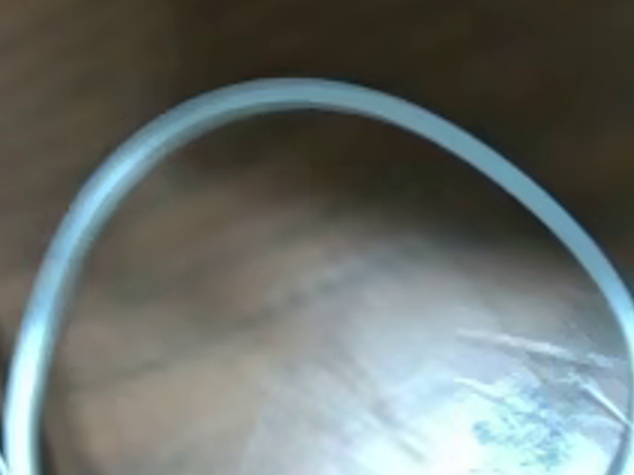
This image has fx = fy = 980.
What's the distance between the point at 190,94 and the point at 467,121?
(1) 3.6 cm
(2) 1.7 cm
(1)
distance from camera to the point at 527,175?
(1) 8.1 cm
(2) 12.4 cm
(2)
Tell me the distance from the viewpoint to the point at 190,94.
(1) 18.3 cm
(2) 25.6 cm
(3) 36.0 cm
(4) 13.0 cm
(4)
